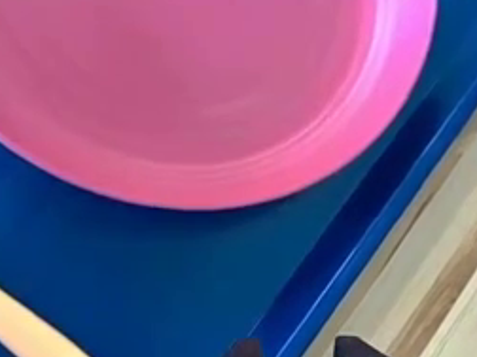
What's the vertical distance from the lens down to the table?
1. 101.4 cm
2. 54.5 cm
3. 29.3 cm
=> 3
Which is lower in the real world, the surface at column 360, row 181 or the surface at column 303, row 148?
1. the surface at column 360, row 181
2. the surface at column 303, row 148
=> 1
